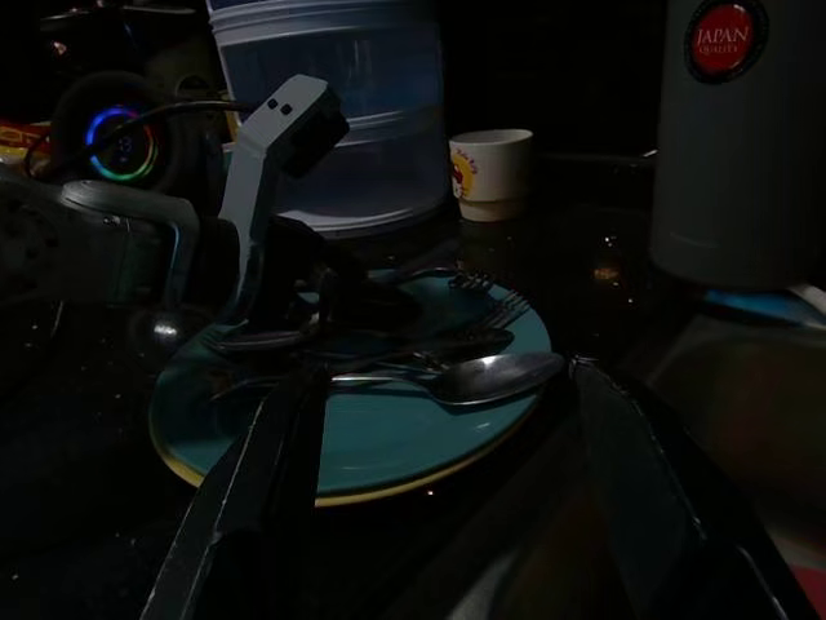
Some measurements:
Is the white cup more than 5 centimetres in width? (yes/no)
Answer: yes
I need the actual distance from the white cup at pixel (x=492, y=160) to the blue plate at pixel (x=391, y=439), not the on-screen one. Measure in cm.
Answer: 35.1 centimetres
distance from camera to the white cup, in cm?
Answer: 51.1 centimetres
